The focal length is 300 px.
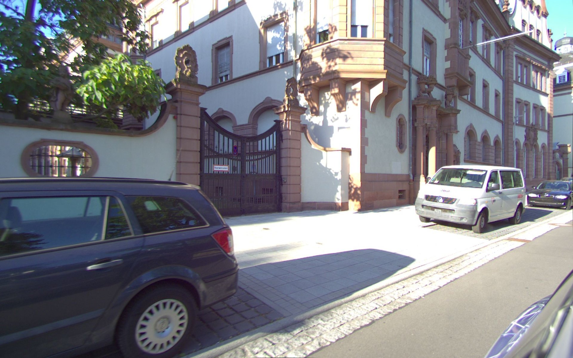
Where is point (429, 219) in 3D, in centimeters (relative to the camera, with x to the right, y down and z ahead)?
(496, 142, 999)

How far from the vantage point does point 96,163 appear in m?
7.50

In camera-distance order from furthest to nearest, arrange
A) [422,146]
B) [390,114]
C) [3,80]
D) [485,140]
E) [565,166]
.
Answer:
[565,166], [485,140], [422,146], [390,114], [3,80]

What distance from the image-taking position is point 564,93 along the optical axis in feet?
147

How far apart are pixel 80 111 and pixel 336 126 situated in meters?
9.35

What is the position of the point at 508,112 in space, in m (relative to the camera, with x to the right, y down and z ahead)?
(21.81, -5.83, 28.56)

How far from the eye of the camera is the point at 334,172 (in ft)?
39.7

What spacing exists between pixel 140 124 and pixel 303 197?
645cm

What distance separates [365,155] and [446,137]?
8.47 m

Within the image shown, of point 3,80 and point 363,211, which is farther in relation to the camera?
point 363,211

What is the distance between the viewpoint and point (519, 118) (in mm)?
30424

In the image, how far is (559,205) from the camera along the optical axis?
15628 mm

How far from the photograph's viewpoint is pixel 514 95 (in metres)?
28.8

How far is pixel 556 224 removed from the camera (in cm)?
1021

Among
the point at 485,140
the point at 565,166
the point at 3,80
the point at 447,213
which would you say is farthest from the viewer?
the point at 565,166

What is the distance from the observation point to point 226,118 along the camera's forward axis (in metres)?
18.0

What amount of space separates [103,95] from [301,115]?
9.08 meters

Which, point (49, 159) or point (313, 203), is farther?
point (313, 203)

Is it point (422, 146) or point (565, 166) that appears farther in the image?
point (565, 166)

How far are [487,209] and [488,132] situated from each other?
1960cm

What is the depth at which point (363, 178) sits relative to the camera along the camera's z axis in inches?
476

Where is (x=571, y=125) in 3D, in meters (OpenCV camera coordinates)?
(43.20, -7.26, 44.22)

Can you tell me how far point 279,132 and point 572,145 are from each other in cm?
4917
